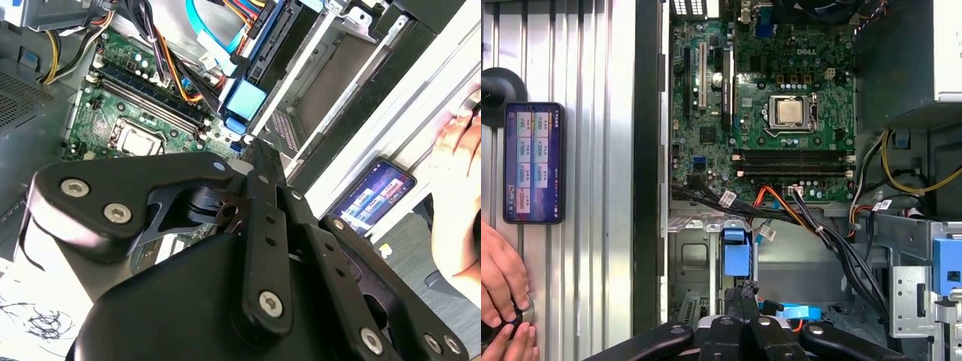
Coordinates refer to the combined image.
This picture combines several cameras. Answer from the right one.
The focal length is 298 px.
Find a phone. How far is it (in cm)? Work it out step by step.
Position in the image: (533, 161)
Opposite edges: (534, 223), (535, 102)
Apparent span = √((535 − 534)² + (223 − 102)²) = 121 px
Physical span ≈ 16.5 cm
Distance = focal length × physical span / apparent span = 298 × 16.5 / 121 = 40.6 cm
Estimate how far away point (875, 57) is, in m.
0.36
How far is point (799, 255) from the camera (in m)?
0.41
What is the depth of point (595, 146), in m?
0.41
